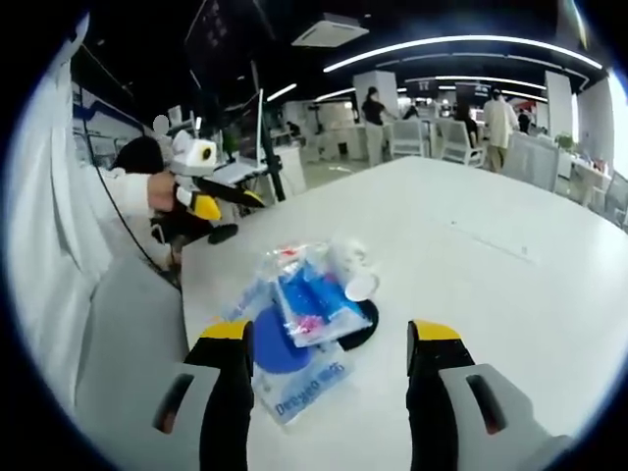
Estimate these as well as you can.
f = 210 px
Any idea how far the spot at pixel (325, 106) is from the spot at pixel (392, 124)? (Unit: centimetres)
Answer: 285.2 centimetres
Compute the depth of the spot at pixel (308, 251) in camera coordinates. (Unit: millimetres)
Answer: 358 millimetres
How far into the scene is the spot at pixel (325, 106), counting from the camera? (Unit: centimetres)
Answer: 474.3 centimetres
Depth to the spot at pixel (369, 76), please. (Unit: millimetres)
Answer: 4304 millimetres
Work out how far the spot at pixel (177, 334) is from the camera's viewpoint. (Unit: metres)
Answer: 0.279 metres
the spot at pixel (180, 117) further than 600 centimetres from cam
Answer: no
